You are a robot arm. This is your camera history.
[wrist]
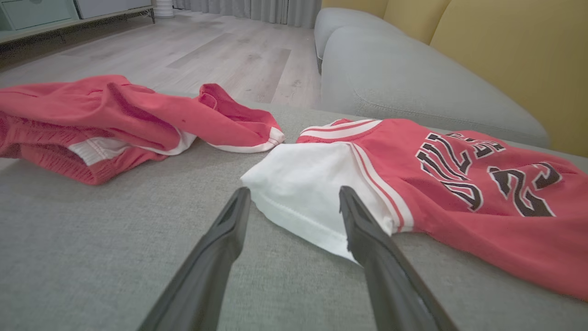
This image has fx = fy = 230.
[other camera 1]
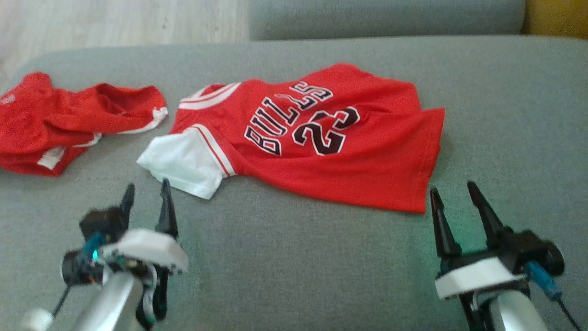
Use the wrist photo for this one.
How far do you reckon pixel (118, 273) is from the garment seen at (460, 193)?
Looks like 270 millimetres.
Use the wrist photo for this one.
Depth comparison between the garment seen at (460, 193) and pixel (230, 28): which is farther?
Probably pixel (230, 28).
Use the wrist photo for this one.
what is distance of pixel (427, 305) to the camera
That's 55 millimetres.
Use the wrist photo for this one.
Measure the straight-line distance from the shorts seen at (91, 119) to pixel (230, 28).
Straight line: 2931 millimetres.
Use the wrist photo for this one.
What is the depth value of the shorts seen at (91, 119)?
171 millimetres, roughly.
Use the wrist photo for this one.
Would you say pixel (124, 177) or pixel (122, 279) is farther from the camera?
I think pixel (124, 177).
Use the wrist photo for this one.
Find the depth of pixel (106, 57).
Estimated at 1416 millimetres.
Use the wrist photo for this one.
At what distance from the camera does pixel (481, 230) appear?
The camera is 176 millimetres from pixel (481, 230).
